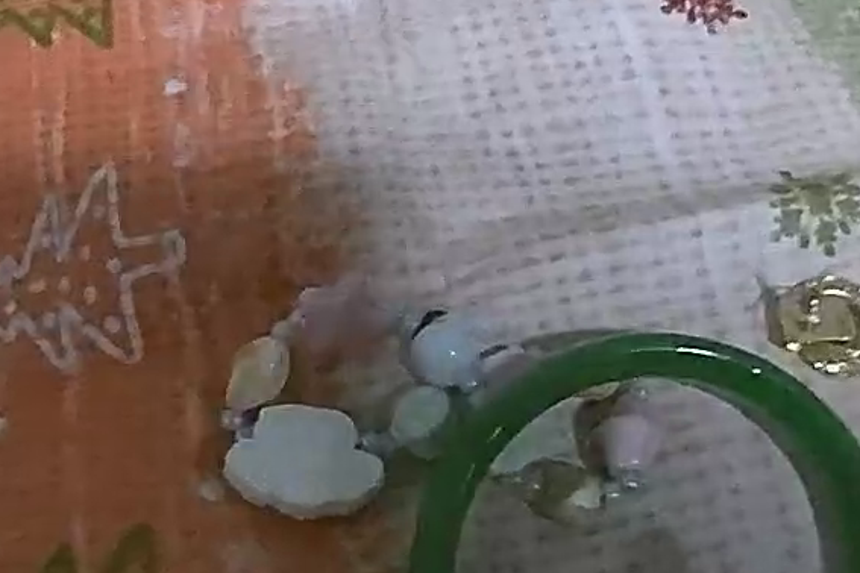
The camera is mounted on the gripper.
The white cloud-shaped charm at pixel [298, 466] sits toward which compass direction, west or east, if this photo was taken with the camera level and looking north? west
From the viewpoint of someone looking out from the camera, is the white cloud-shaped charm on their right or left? left
